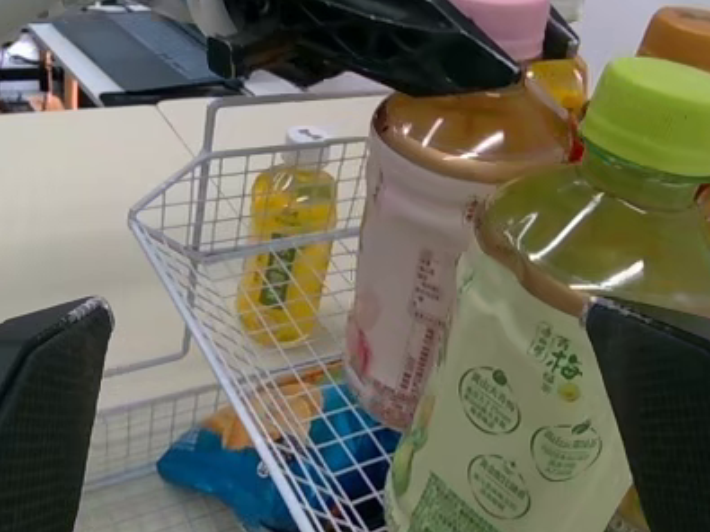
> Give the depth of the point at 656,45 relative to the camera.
Approximately 8in
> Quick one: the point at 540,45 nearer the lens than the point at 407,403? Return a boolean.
True
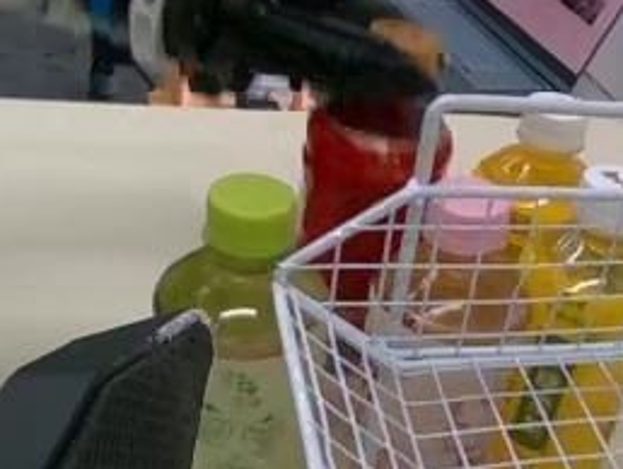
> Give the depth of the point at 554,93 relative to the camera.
Approximately 43in
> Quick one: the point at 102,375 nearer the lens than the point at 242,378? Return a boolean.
True
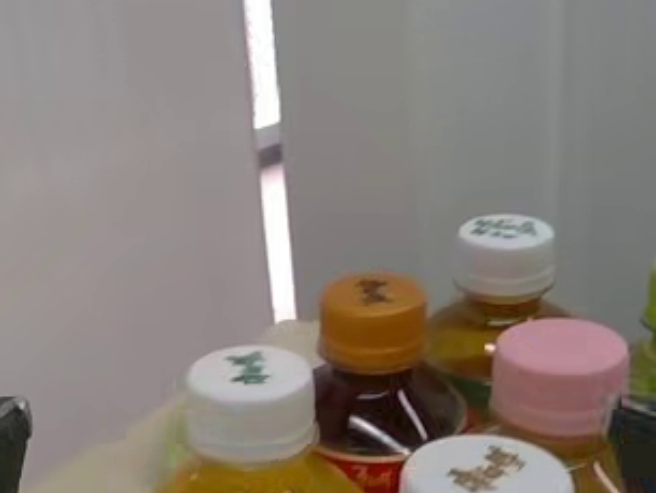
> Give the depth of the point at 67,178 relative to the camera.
Approximately 31in
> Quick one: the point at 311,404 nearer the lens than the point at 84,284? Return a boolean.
True
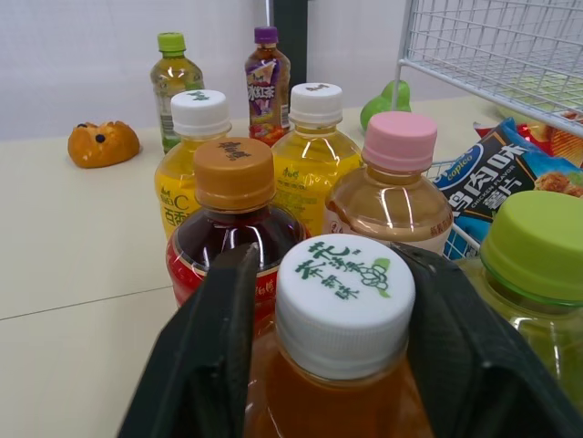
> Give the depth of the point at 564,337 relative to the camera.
Approximately 4in
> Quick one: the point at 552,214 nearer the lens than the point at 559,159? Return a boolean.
True
